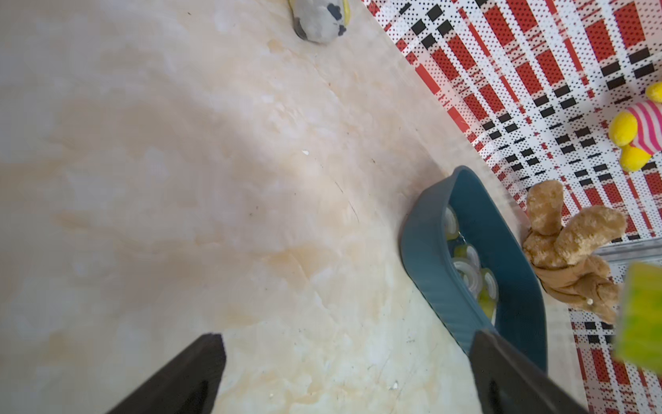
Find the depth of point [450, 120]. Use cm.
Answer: 52.0 centimeters
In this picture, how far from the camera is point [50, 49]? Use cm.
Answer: 16.0 centimeters
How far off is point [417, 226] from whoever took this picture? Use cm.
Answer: 29.2 centimeters
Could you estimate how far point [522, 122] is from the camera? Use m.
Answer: 0.544 meters
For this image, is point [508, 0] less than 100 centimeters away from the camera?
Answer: yes
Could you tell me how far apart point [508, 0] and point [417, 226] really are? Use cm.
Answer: 39.0 centimeters
